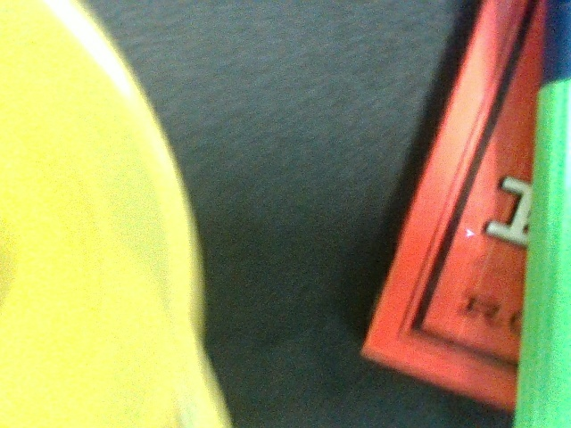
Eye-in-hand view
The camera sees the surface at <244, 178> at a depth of 111 mm.
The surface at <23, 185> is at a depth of 108 mm.
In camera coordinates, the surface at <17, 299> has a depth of 109 mm.
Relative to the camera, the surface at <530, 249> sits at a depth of 93 mm.
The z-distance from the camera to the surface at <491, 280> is 101 mm.
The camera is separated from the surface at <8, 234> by 109 mm.
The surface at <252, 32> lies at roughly 110 mm from the camera.
